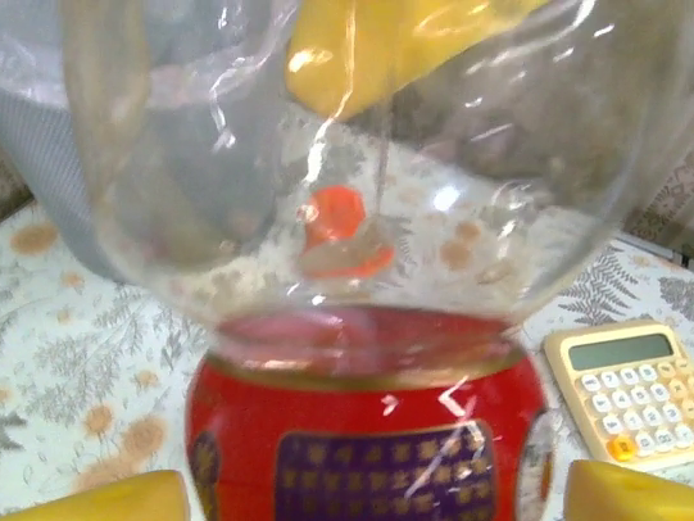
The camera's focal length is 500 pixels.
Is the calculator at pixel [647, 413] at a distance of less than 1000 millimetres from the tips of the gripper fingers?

yes

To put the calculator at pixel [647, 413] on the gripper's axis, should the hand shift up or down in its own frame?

down

